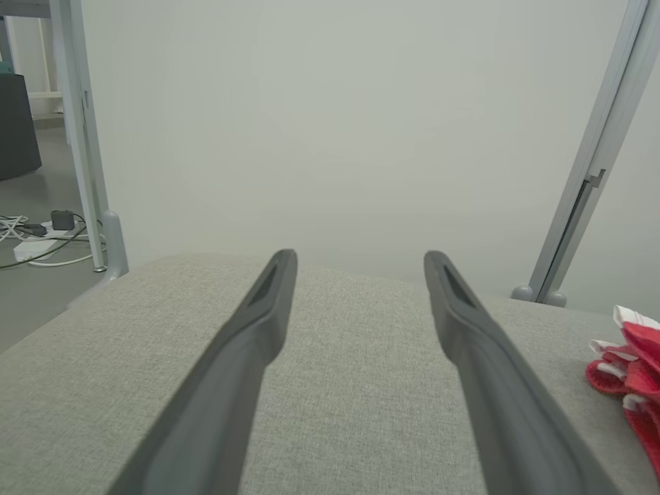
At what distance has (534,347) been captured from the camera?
0.32 metres

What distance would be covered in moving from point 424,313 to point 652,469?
220 millimetres

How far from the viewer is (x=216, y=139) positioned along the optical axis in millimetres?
737

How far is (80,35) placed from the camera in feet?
2.38

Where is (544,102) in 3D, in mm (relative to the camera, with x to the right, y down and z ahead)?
(379, -258, 547)

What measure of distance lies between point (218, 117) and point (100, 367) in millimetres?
563

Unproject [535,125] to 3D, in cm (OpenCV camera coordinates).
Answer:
(37.4, -22.3, 56.5)

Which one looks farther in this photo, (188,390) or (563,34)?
(563,34)

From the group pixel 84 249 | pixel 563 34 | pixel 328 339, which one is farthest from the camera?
pixel 84 249

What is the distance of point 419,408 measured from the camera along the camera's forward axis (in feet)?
0.82

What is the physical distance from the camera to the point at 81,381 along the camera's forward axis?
274mm

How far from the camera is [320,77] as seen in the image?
63.1cm

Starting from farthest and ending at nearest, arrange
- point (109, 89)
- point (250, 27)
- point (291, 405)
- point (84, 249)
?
point (84, 249) → point (109, 89) → point (250, 27) → point (291, 405)

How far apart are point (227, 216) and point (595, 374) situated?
2.404 feet

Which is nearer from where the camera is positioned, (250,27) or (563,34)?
(563,34)

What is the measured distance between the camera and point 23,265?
1159 millimetres

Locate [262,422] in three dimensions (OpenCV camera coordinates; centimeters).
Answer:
(-4.5, 12.0, 24.2)

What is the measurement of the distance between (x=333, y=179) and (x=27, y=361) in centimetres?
53.8

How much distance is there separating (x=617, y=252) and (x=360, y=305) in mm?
600

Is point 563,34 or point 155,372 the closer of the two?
point 155,372

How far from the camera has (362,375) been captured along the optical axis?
0.28 m

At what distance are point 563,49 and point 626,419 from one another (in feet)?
1.86

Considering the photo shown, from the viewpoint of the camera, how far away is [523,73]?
538mm
